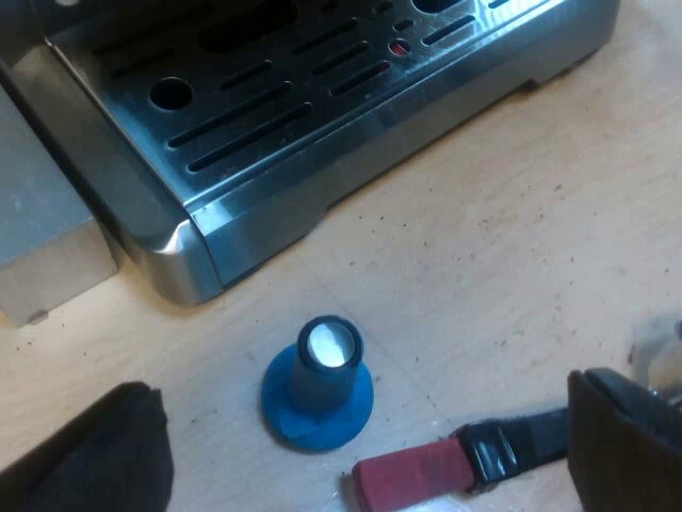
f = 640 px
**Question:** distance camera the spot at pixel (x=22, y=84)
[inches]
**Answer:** About 11.8 inches from the camera.

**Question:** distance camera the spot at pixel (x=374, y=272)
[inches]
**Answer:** About 13.1 inches from the camera.

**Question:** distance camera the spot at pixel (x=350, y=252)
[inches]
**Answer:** About 13.2 inches from the camera.

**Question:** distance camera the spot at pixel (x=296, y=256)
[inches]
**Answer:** About 13.0 inches from the camera.

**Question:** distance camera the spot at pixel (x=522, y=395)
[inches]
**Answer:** About 12.3 inches from the camera.

